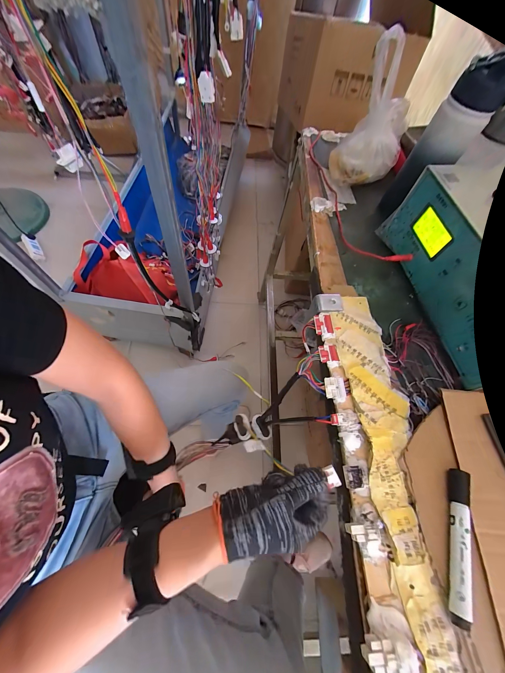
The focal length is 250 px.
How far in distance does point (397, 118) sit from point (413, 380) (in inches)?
21.95

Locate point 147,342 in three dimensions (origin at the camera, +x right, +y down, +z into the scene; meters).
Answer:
(-0.463, 0.027, 1.085)

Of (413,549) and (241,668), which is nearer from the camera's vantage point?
(413,549)

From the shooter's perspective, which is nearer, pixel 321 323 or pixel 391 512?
pixel 391 512

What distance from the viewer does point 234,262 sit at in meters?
1.36

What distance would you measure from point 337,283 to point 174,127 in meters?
1.80

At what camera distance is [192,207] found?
56.32 inches

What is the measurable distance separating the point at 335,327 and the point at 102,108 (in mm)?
1993

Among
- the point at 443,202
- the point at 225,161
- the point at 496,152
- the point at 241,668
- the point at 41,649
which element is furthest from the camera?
the point at 225,161

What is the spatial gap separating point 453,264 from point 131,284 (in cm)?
101.2

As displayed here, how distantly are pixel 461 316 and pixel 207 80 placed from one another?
1.625 ft

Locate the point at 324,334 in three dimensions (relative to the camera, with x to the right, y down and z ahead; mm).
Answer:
(104, -3, 357)

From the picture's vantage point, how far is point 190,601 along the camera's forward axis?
0.33 metres

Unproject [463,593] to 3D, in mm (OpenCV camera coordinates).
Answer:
(194, 236, 226)

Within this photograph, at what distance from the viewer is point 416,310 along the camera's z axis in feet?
1.35

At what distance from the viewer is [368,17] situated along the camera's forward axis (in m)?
1.34

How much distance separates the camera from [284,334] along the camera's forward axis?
0.97 m

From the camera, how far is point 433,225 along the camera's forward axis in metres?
0.38

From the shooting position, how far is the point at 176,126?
154.3cm

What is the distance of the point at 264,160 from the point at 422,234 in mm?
1835

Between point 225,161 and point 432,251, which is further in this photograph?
point 225,161

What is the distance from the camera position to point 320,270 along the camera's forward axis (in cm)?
43.8

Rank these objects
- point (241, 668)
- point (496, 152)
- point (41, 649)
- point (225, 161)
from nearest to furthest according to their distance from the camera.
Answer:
point (41, 649) → point (241, 668) → point (496, 152) → point (225, 161)
